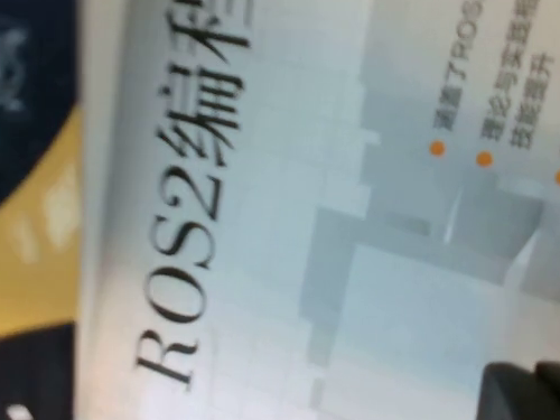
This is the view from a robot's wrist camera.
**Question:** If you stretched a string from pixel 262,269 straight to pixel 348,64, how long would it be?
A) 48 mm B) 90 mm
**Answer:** A) 48 mm

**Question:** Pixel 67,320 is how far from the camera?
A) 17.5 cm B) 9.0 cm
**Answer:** A) 17.5 cm

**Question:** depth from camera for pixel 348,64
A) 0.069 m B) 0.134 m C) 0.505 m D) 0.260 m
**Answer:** B) 0.134 m

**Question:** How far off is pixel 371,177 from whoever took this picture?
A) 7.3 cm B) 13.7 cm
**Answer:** B) 13.7 cm

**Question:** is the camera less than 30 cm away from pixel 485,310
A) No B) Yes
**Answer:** B) Yes

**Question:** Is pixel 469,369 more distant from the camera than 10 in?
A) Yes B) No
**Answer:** B) No

